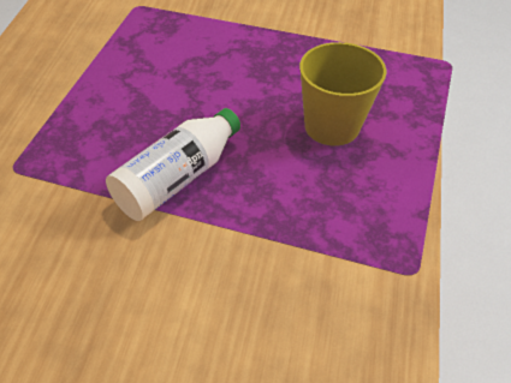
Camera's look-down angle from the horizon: 49°
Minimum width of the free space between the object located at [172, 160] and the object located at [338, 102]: 7.3 centimeters
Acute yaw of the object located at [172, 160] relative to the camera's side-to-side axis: 49°
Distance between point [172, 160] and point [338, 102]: 17.9 centimeters
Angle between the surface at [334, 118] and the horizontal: 81°
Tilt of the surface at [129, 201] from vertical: 1°
